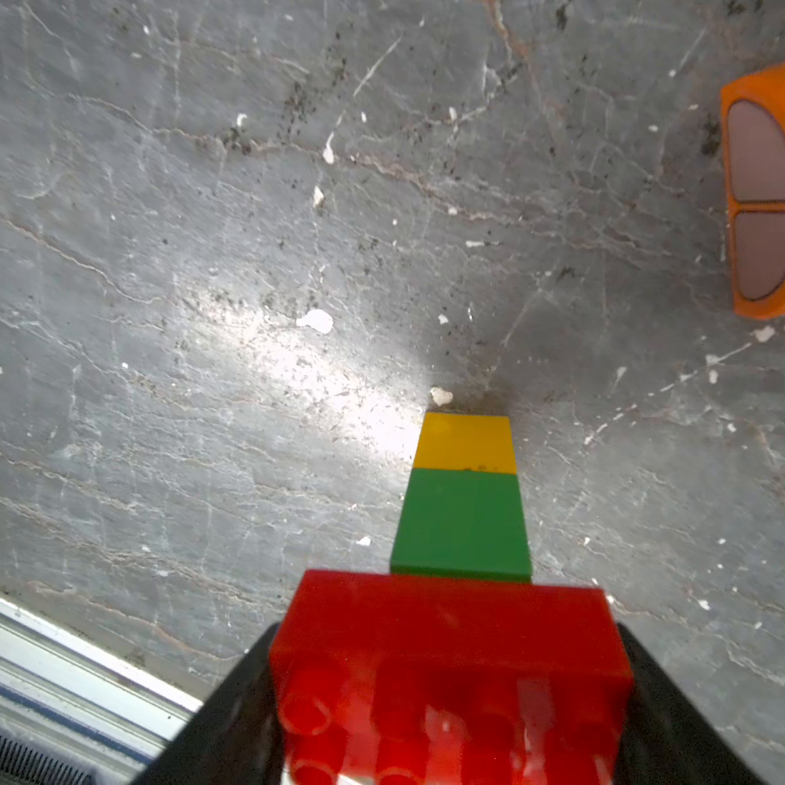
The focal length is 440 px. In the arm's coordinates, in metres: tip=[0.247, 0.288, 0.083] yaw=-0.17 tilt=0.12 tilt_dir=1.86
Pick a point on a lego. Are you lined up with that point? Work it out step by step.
Lego: pixel (437, 680)
Spot straight below the gripper: (454, 644)
Offset right in the picture: about -0.003 m
Offset up in the picture: about 0.010 m, ignoring height (the point only appears below the landing spot because of the viewpoint)
Picture right, in the arm's axes = (cos(yaw), sin(yaw)) = (cos(-0.17), sin(-0.17)) = (0.986, -0.169)
Picture up, in the arm's axes = (-sin(yaw), cos(yaw)) = (0.169, 0.986)
Move = offset right * picture right + offset up * picture up = -0.003 * (0.986, -0.169) + 0.010 * (0.169, 0.986) = (-0.001, 0.010) m
Target = tip + move = (0.247, 0.288) + (-0.001, 0.010) = (0.246, 0.298) m
Distance to move = sqrt((-0.001)^2 + 0.010^2) = 0.010 m
Lined up (within 0.02 m)? 0.010 < 0.02, so yes
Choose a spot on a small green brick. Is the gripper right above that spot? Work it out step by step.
Small green brick: pixel (463, 527)
Spot straight below the gripper: (454, 644)
Offset right in the picture: about 0.001 m
Offset up in the picture: about 0.013 m
Picture right, in the arm's axes = (cos(yaw), sin(yaw)) = (cos(-0.17), sin(-0.17)) = (0.986, -0.169)
Picture up, in the arm's axes = (-sin(yaw), cos(yaw)) = (0.169, 0.986)
Move = offset right * picture right + offset up * picture up = 0.001 * (0.986, -0.169) + 0.013 * (0.169, 0.986) = (0.003, 0.013) m
Target = tip + move = (0.247, 0.288) + (0.003, 0.013) = (0.250, 0.301) m
Distance to move = sqrt(0.003^2 + 0.013^2) = 0.013 m
Lined up (within 0.02 m)? 0.013 < 0.02, so yes
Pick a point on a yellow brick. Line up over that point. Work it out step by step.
Yellow brick: pixel (463, 439)
Spot straight below the gripper: (454, 644)
Offset right in the picture: about -0.001 m
Offset up in the picture: about 0.016 m
Picture right, in the arm's axes = (cos(yaw), sin(yaw)) = (cos(-0.17), sin(-0.17)) = (0.986, -0.169)
Picture up, in the arm's axes = (-sin(yaw), cos(yaw)) = (0.169, 0.986)
Move = offset right * picture right + offset up * picture up = -0.001 * (0.986, -0.169) + 0.016 * (0.169, 0.986) = (0.002, 0.016) m
Target = tip + move = (0.247, 0.288) + (0.002, 0.016) = (0.249, 0.304) m
Distance to move = sqrt(0.002^2 + 0.016^2) = 0.016 m
Already lined up (within 0.02 m)? 0.016 < 0.02, so yes
